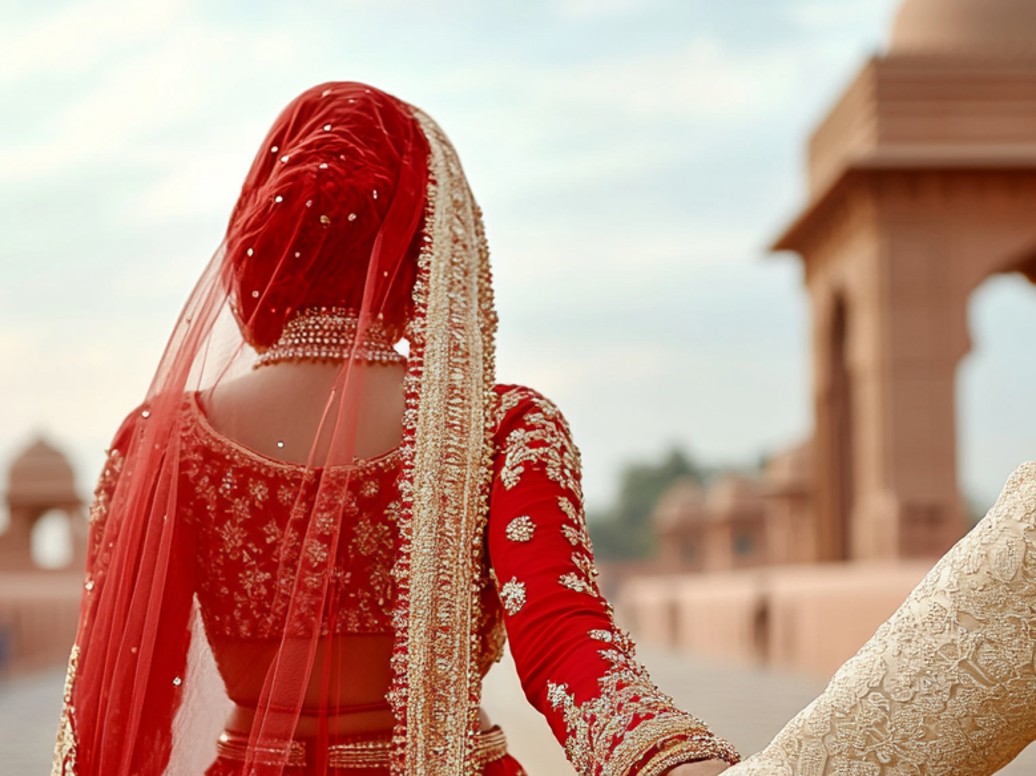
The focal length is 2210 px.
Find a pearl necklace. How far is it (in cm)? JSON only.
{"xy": [329, 339], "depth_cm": 216.3}
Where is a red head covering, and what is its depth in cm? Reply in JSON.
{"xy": [329, 211], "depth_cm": 213.9}
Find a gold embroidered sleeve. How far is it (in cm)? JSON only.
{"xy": [575, 619], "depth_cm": 194.4}
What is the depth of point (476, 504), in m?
2.054
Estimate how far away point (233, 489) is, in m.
2.112
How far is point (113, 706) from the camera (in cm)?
212.4
